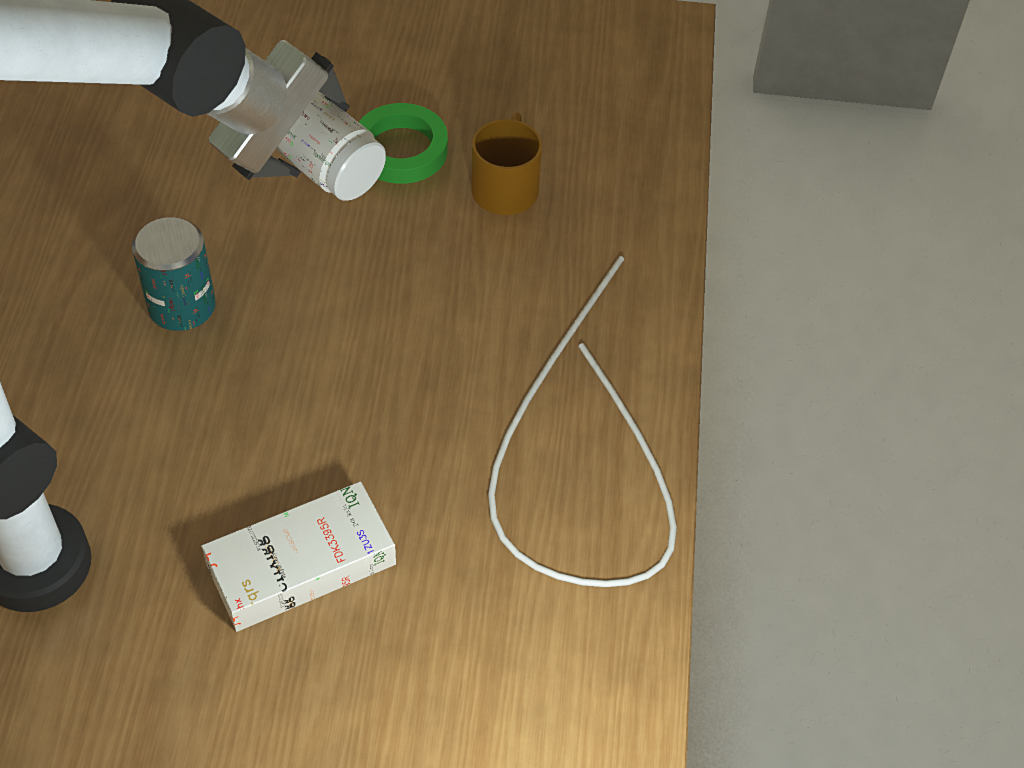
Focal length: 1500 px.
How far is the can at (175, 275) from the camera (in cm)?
164.5
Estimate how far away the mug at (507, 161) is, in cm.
173.7
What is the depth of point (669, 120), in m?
1.861
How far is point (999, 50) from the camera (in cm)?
320.0
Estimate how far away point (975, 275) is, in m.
2.823
